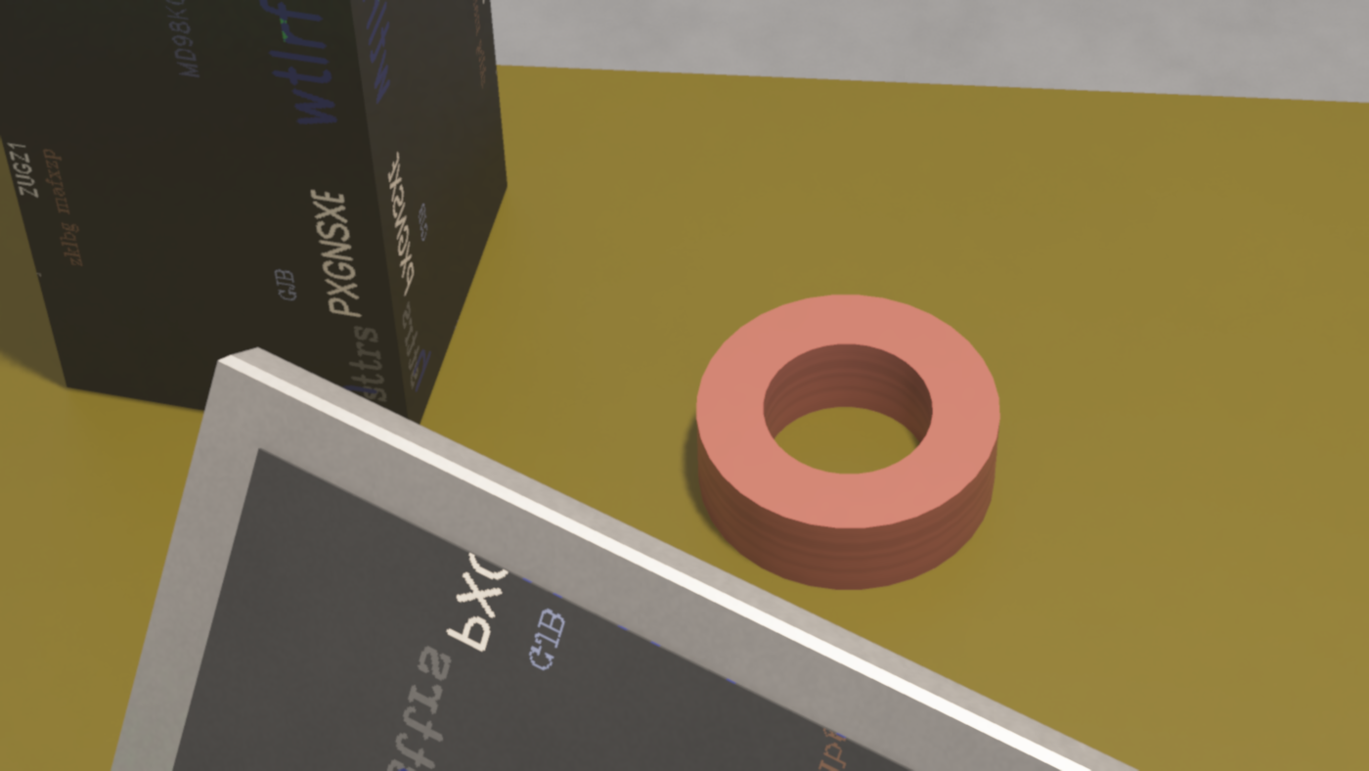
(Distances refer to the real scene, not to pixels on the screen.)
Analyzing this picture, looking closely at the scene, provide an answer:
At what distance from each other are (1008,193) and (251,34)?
186 millimetres

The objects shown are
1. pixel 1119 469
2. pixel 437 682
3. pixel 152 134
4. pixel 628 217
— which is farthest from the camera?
pixel 628 217

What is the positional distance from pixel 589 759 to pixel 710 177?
30.0 cm

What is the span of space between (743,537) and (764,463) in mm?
16

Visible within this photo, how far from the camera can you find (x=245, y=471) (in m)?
0.395

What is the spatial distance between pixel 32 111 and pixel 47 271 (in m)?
0.044

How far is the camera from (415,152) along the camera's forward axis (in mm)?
586

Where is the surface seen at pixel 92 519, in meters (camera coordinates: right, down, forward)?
(-0.114, 0.026, 0.610)

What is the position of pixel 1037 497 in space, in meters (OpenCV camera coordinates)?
(0.068, 0.021, 0.609)

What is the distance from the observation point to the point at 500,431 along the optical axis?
622mm

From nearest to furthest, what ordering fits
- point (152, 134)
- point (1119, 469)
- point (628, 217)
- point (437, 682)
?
1. point (437, 682)
2. point (152, 134)
3. point (1119, 469)
4. point (628, 217)

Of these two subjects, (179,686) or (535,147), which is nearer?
(179,686)

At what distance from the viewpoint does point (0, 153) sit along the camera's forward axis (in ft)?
2.212

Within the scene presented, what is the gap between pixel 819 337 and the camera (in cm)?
61.1

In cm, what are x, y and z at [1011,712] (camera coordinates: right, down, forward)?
(3.7, 3.7, 36.1)

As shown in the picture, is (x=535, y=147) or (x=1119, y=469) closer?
(x=1119, y=469)

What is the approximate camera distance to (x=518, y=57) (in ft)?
5.405

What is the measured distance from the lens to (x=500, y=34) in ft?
5.442

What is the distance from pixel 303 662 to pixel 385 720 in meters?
0.013

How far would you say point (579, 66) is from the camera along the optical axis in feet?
5.388

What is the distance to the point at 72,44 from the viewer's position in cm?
55.3

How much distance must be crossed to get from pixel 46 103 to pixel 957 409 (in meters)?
0.177

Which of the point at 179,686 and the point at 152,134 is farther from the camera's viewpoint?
the point at 152,134
